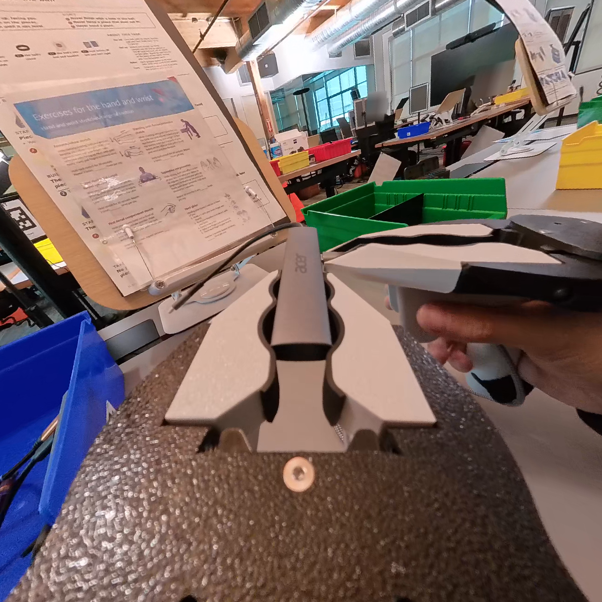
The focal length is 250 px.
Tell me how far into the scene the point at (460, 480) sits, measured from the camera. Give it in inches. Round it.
2 in
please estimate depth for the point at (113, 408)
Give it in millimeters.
269 mm
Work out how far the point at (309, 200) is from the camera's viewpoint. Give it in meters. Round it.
4.72 m
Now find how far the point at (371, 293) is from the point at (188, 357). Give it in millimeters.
348 mm
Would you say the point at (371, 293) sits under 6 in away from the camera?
no
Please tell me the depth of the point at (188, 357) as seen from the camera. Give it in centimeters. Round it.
8 cm
